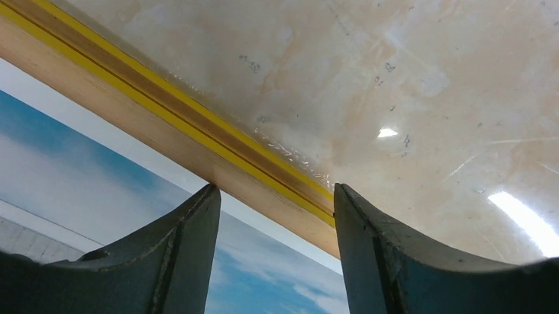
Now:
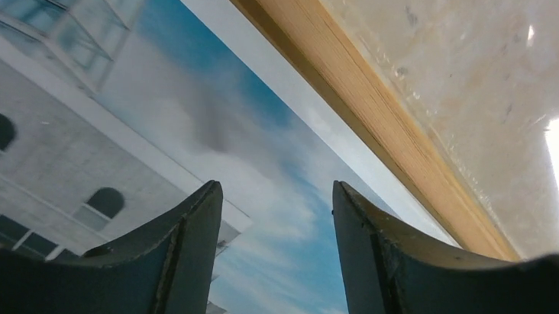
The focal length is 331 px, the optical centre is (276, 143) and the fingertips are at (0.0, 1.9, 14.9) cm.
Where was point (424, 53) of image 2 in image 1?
[282, 99]
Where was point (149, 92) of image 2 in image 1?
[15, 173]
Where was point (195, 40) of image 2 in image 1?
[35, 125]
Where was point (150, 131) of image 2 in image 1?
[34, 206]
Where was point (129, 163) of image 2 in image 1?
[24, 233]
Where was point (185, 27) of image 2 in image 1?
[20, 114]
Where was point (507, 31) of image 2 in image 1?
[374, 61]
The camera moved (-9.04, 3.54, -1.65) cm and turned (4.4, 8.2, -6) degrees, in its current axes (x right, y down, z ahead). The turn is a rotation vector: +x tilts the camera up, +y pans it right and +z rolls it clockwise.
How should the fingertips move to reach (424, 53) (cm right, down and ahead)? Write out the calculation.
In image 1: (282, 99)
Lens distortion: small
Without the rotation = (282, 99) rotated by (-4.4, -8.2, 6) degrees = (238, 123)
Parallax in x = 238 - 424 = -186 px
Pixels from centre = 238 - 276 = -38 px
Depth = (focal length · move right - pixels from centre · move ahead) / parallax = (331 · (-9.04) - (-38) · (-1.65)) / (-186) = (-2992.24 - 62.7) / (-186) = -3054.94 / (-186) = 16.4 cm
Right of the camera = (x - centre x) · depth / focal length = (424 - 276) · 16.4 / 331 = 7.3 cm
Down from the camera = (y - centre y) · depth / focal length = (53 - 143) · 16.4 / 331 = -4.5 cm
Offset = (right, down, depth) - fingertips = (7.3, -4.5, 16.4) - (0.0, 1.9, 14.9) = (7.3, -6.4, 1.5) cm
Between the fingers? no
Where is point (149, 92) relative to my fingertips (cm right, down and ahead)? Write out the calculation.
In image 1: (15, 173)
Lens distortion: small
Without the rotation = (15, 173) rotated by (-4.4, -8.2, 6) degrees = (-78, 171)
Parallax in x = -78 - 149 = -227 px
Pixels from centre = -78 - 276 = -354 px
Depth = (focal length · move right - pixels from centre · move ahead) / parallax = (331 · (-9.04) - (-354) · (-1.65)) / (-227) = (-2992.24 - 584.1) / (-227) = -3576.34 / (-227) = 15.8 cm
Right of the camera = (x - centre x) · depth / focal length = (149 - 276) · 15.8 / 331 = -6.1 cm
Down from the camera = (y - centre y) · depth / focal length = (92 - 143) · 15.8 / 331 = -2.4 cm
Offset = (right, down, depth) - fingertips = (-6.1, -2.4, 15.8) - (0.0, 1.9, 14.9) = (-6.1, -4.3, 0.9) cm
Between the fingers? no
